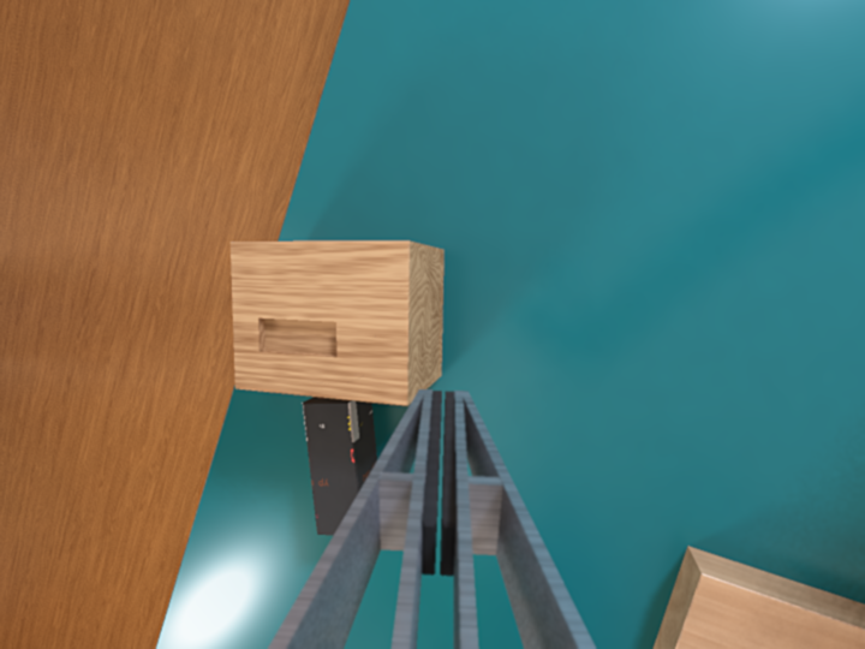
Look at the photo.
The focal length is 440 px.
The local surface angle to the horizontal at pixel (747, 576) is 90°.
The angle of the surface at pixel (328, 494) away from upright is 90°.
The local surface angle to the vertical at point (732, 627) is 90°.
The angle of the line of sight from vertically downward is 16°.
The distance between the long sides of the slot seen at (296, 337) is 16 mm.
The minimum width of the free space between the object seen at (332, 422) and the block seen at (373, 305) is 12 mm.
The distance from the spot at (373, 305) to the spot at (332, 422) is 85 mm.
